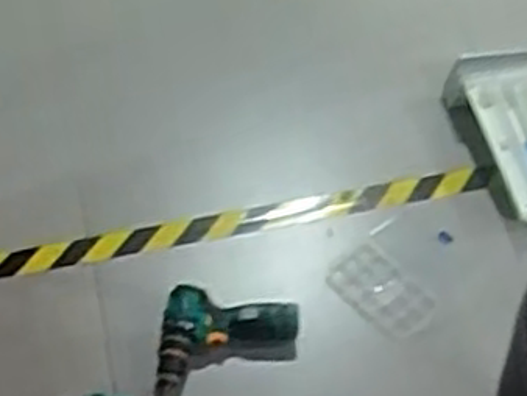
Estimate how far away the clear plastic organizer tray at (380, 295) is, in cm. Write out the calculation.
Edge pixels: (341, 256), (421, 329)
True size ≈ 16.7 cm
Size in pixels = √((421 - 341)² + (329 - 256)²) = 108 px
Focal length ≈ 1020 px
Depth = focal length · true size / size in pixels = 1020 · 16.7 / 108 = 157.7 cm
